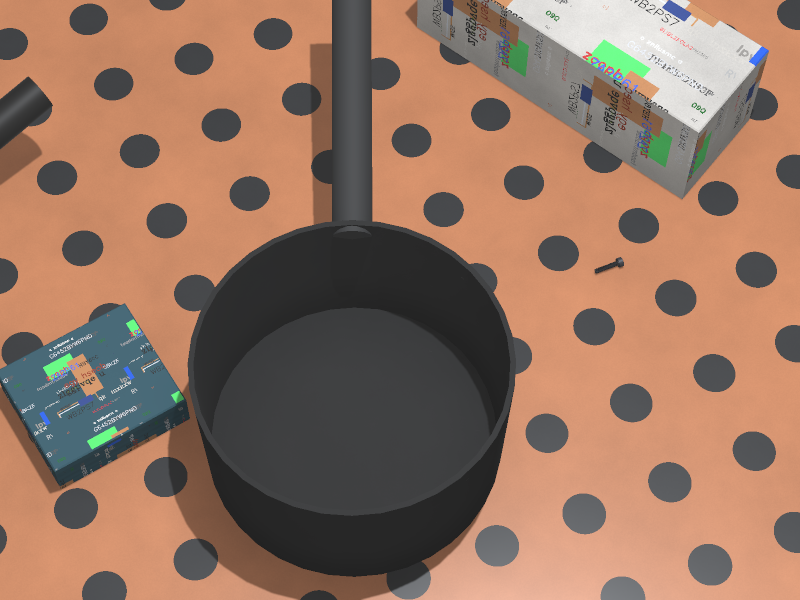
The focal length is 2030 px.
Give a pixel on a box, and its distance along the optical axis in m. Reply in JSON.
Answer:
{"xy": [93, 395], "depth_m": 1.117}

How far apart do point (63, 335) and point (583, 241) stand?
0.31 meters

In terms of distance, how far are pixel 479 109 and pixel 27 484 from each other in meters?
0.35

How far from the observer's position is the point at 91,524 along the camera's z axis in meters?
1.11

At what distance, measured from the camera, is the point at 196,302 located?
1174 mm

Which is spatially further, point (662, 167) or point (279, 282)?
point (662, 167)

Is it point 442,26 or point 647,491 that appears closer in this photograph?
point 647,491

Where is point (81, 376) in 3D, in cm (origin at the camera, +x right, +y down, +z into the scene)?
(-17.6, 4.2, 112.2)

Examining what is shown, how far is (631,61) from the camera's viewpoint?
116.4 centimetres

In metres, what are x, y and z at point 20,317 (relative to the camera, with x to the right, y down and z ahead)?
(-0.218, 0.010, 1.168)

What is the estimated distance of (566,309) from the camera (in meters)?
1.17

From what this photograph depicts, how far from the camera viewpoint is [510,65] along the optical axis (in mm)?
1224

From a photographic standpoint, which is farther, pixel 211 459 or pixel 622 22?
pixel 622 22

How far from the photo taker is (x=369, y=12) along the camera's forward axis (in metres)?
1.13

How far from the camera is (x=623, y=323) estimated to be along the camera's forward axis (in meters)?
1.17

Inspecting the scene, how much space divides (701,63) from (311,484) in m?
0.33

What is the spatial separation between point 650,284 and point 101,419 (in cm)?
32.6

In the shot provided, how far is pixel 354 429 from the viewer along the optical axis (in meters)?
1.13
